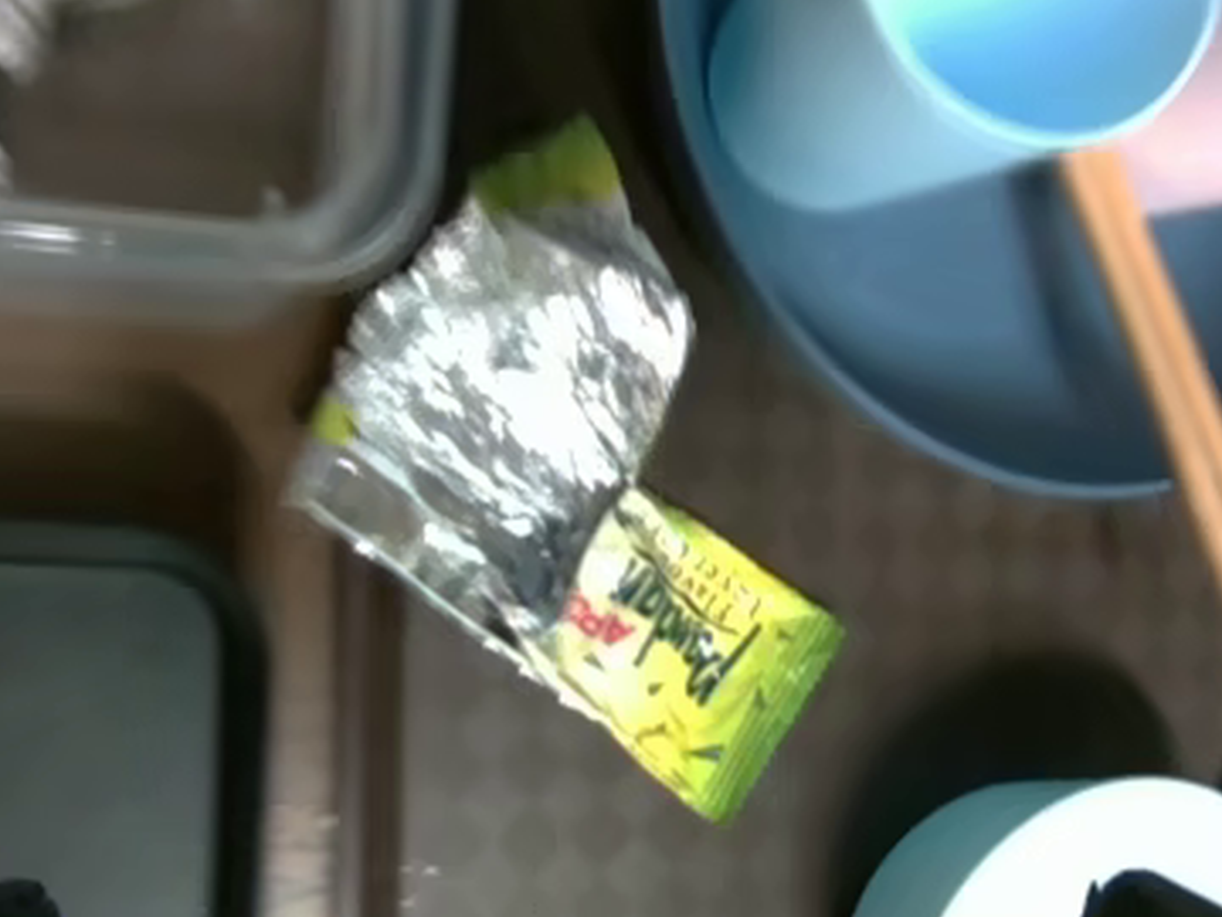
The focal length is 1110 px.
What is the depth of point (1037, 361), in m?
0.280
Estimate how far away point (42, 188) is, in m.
0.220
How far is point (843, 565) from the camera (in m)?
0.271
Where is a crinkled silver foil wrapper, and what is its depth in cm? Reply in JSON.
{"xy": [514, 361], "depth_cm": 21.9}
